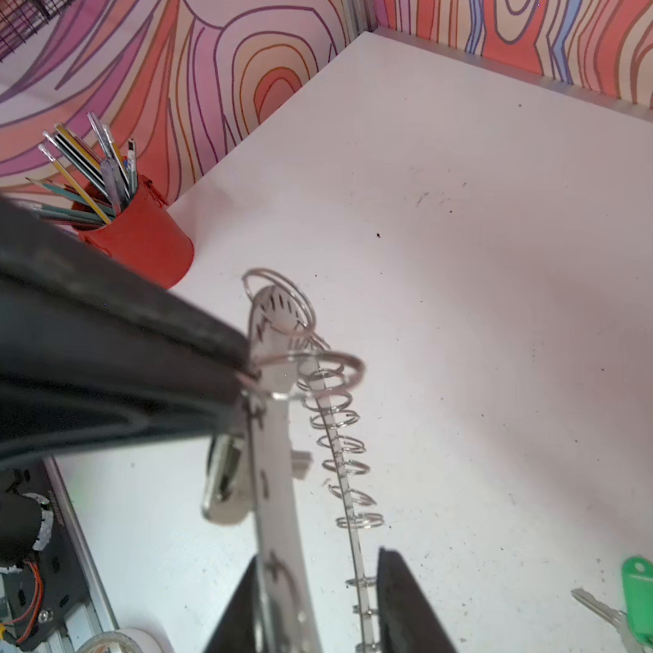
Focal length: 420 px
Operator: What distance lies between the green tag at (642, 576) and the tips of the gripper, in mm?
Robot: The fingertips are 309 millimetres from the green tag at (642, 576).
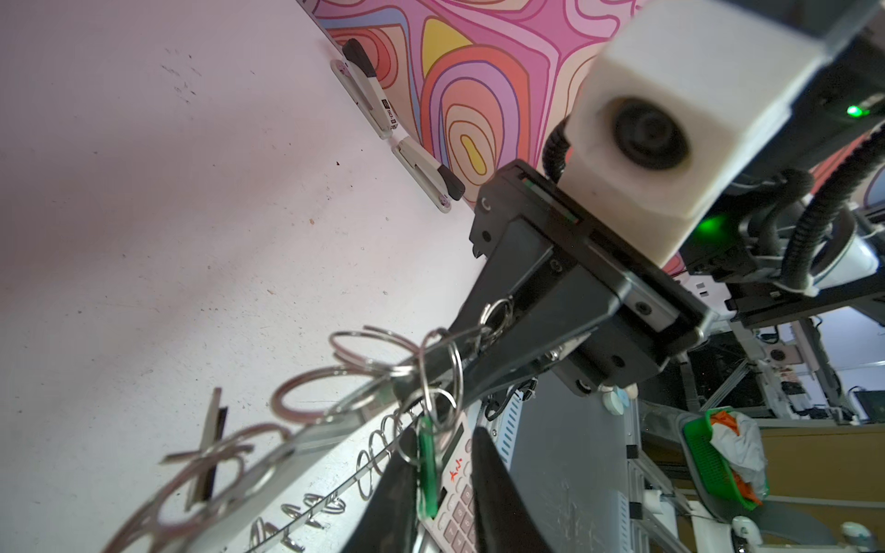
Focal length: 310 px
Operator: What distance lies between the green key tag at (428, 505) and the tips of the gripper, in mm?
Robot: The fingertips are 15 millimetres from the green key tag at (428, 505).
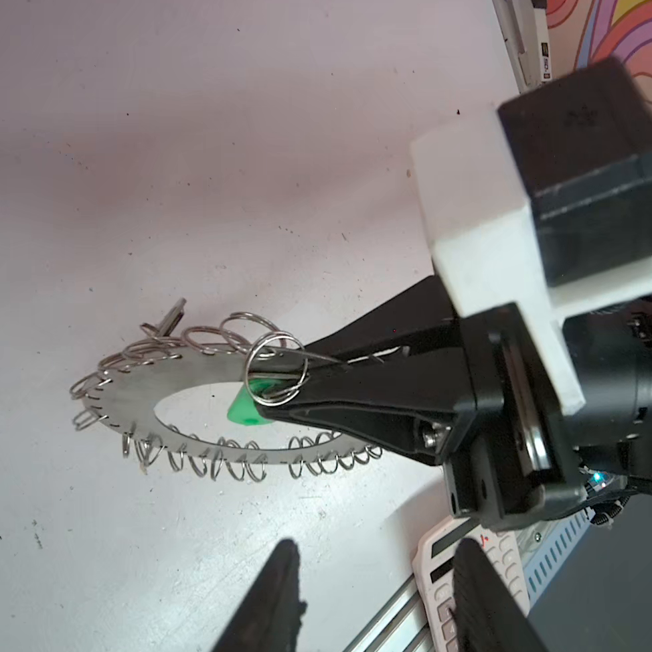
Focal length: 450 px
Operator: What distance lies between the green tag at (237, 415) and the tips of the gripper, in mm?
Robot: The fingertips are 114 millimetres from the green tag at (237, 415).
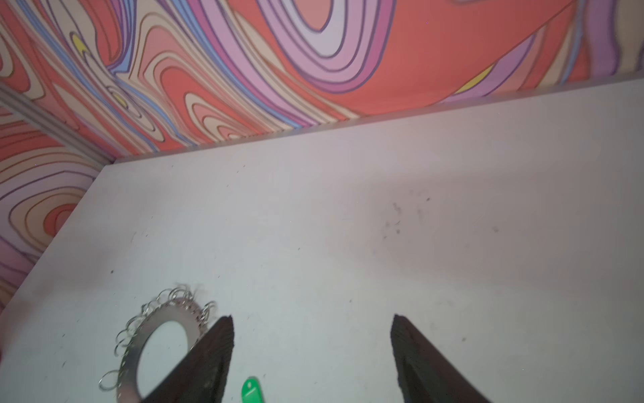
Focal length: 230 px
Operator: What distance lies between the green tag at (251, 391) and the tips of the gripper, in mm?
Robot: The fingertips are 221 millimetres from the green tag at (251, 391).
